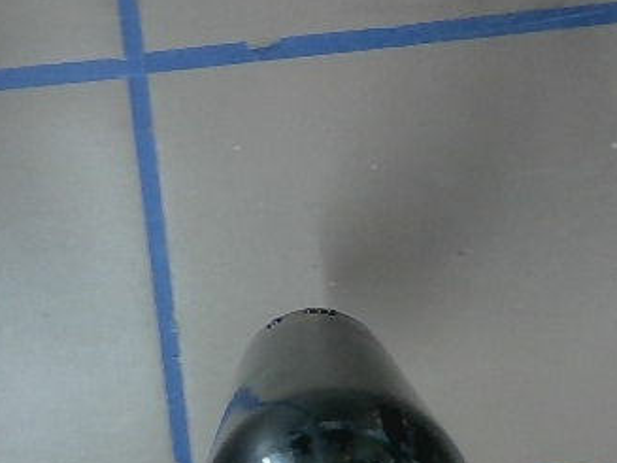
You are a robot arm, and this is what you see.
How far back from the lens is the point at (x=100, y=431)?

Around 45.5 cm.

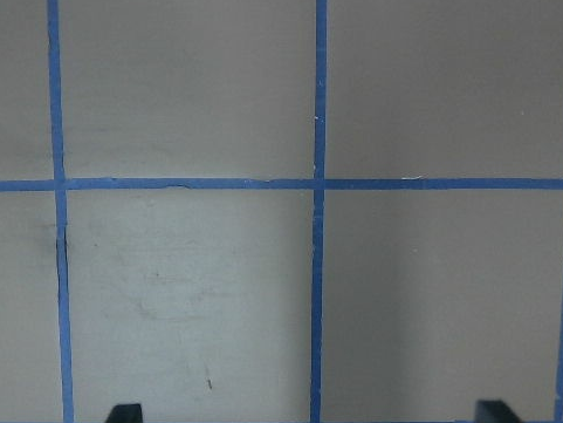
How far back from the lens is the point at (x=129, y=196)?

Around 49.9 cm.

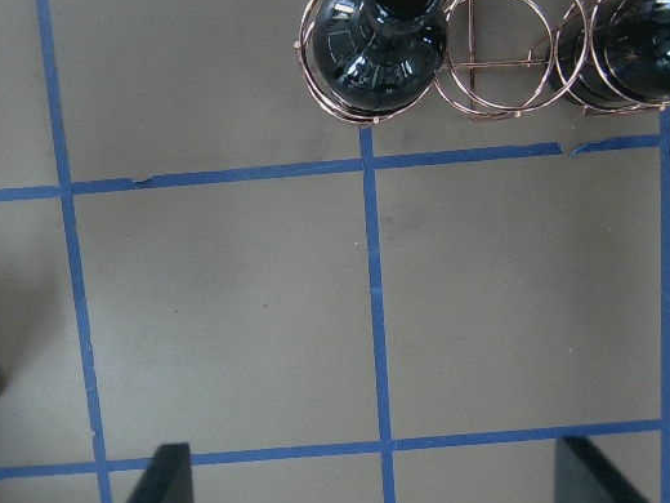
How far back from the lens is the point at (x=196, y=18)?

Around 45.4 cm.

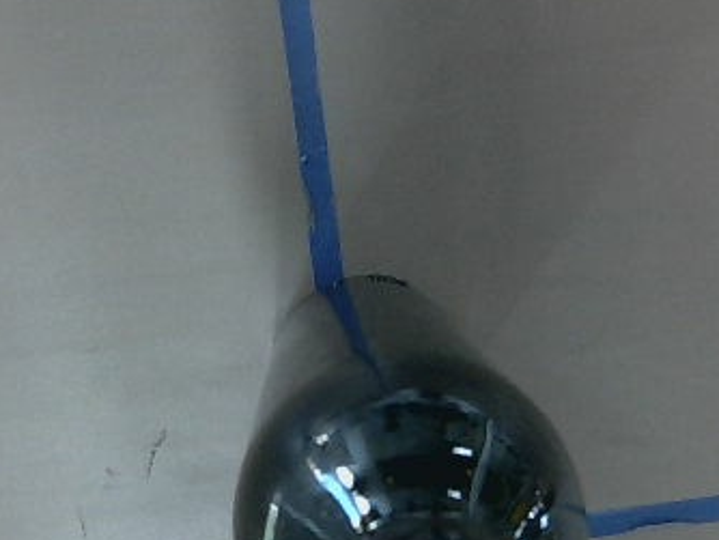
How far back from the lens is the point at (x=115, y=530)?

Around 35.2 cm.

